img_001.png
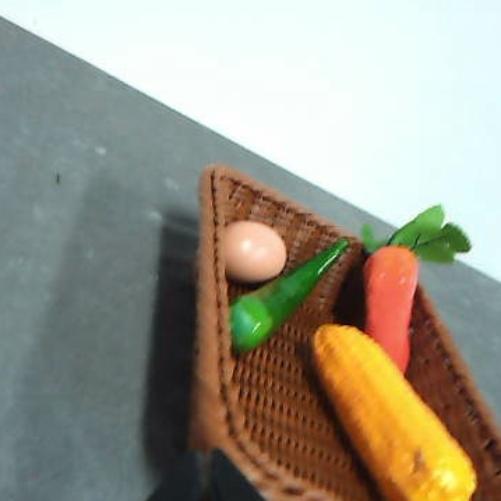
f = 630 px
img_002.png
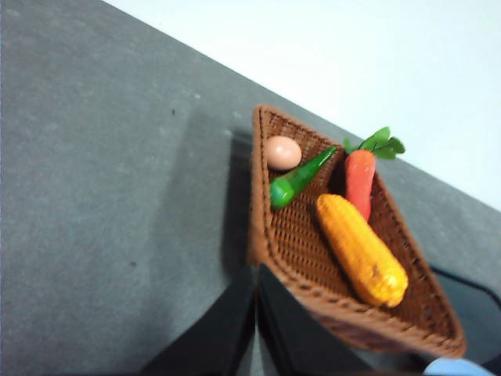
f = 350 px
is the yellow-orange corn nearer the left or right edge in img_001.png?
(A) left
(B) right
B
